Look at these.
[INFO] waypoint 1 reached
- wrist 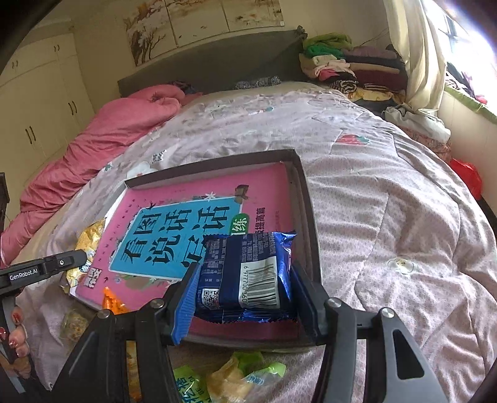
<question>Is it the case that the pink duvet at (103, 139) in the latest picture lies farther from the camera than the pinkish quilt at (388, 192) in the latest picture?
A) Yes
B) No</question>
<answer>A) Yes</answer>
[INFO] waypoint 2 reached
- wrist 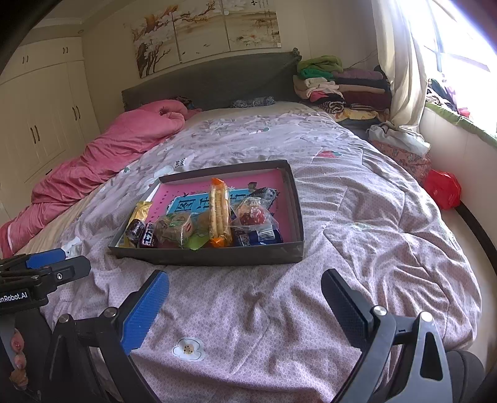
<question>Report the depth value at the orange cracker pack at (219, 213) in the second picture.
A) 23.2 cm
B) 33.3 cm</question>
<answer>A) 23.2 cm</answer>
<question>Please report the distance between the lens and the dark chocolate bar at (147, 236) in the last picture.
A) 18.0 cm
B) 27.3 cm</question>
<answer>B) 27.3 cm</answer>
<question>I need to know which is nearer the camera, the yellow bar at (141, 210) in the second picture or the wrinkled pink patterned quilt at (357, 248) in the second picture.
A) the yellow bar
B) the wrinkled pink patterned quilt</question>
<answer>B) the wrinkled pink patterned quilt</answer>
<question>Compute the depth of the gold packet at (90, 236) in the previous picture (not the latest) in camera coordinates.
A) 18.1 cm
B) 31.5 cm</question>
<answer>A) 18.1 cm</answer>
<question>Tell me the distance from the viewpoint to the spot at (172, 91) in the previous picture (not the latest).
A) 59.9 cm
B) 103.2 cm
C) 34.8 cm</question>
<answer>B) 103.2 cm</answer>
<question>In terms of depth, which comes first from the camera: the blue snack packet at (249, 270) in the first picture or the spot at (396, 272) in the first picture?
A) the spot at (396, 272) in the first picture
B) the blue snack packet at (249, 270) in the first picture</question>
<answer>B) the blue snack packet at (249, 270) in the first picture</answer>
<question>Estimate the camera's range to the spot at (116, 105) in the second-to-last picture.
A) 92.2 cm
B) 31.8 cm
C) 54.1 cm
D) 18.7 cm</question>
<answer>C) 54.1 cm</answer>
